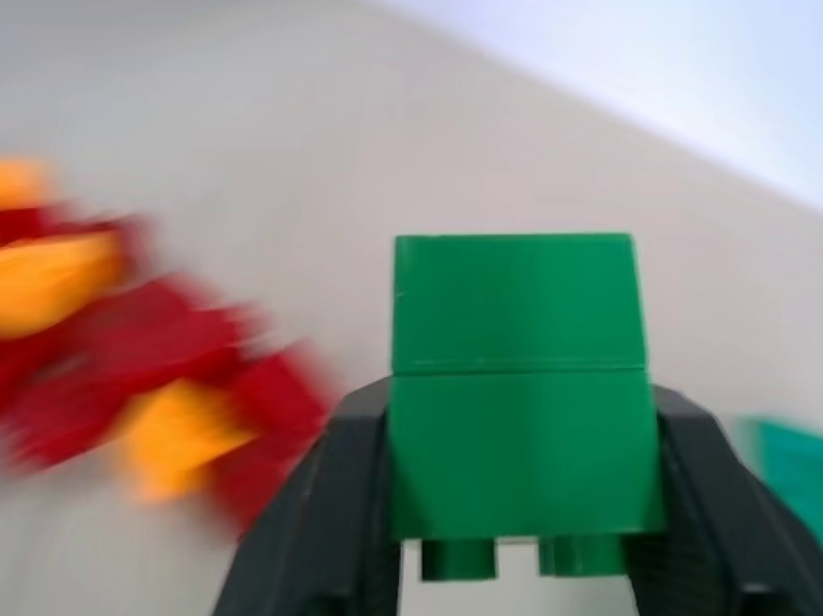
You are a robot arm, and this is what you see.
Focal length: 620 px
Q: Quick question, how long is the green block near (485, 303)?
1: 3.1 cm
2: 6.5 cm
3: 1.4 cm
A: 1
Q: Tell me the distance from the viewpoint to the green block near (485, 303).
1: 2.0 cm
2: 3.9 cm
3: 7.7 cm
A: 3
